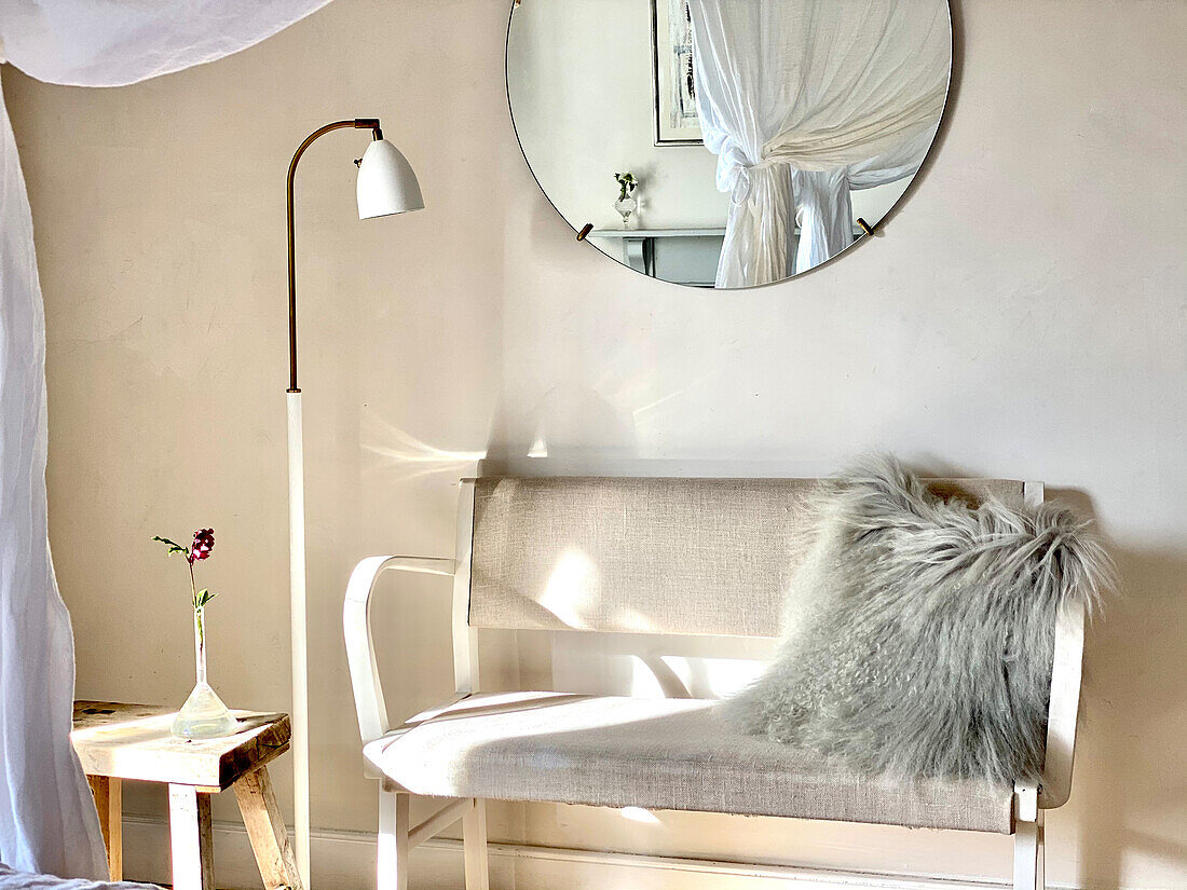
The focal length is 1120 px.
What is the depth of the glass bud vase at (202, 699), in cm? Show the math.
Edge pixels: (202, 607), (175, 736)
Real size ≈ 23.9 cm
Size in pixels = √((202 - 175)² + (736 - 607)²) = 132 px
Distance from the camera = focal length × real size / size in pixels = 1120 × 23.9 / 132 = 202.8 cm
